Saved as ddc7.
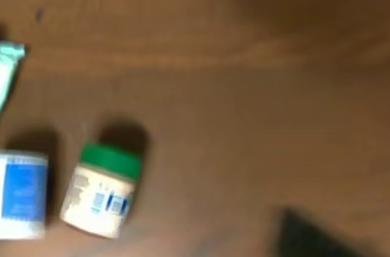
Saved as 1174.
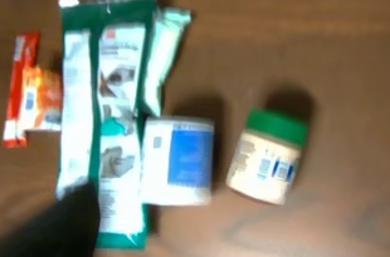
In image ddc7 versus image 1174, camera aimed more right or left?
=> right
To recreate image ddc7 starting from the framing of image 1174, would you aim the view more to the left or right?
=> right
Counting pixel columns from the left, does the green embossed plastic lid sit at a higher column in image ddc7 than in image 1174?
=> no
